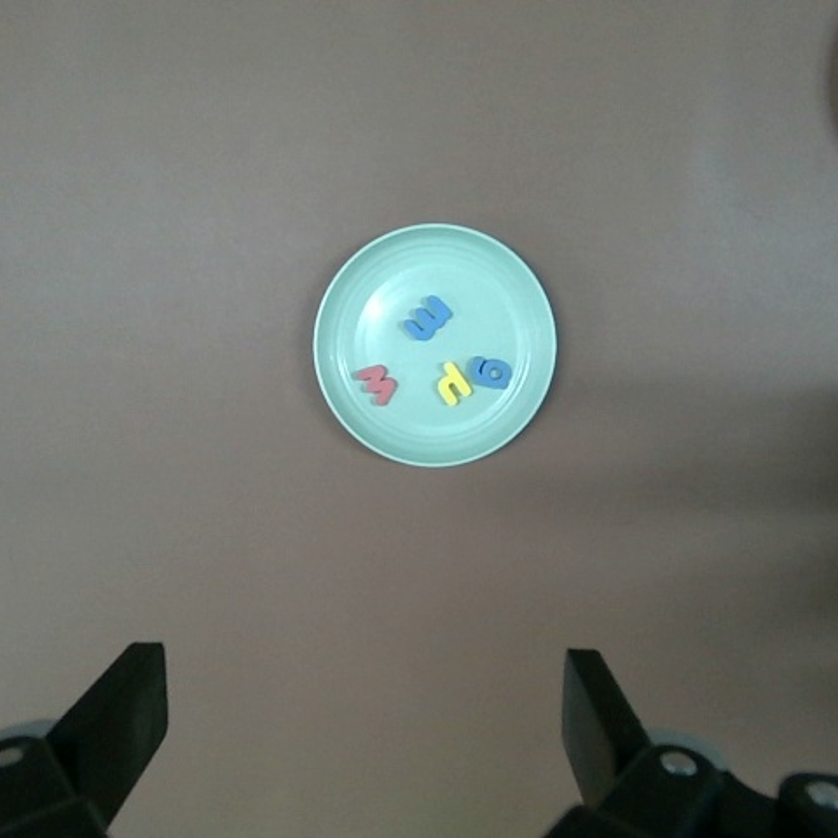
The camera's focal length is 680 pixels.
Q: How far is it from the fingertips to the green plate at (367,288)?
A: 44.1 cm.
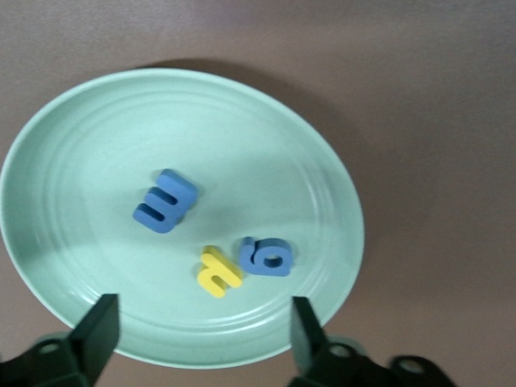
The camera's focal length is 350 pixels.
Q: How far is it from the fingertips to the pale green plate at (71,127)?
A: 11.6 cm.
